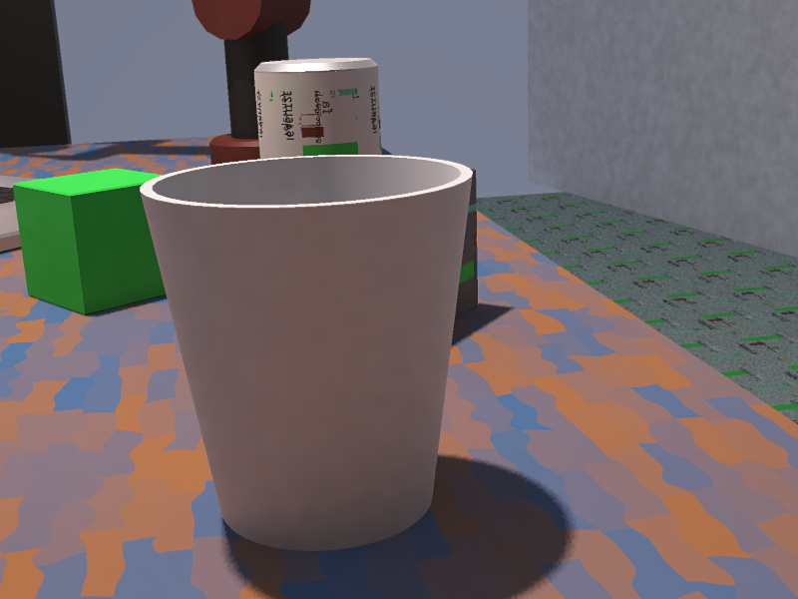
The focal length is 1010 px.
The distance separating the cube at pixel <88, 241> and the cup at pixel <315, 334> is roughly 10.9 inches.
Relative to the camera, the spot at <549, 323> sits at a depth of 17.7 inches.
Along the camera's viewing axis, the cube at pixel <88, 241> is 19.0 inches out.
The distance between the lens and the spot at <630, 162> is 182.8 inches.
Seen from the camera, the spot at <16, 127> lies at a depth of 81.5 inches.
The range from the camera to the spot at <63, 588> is 9.9 inches.
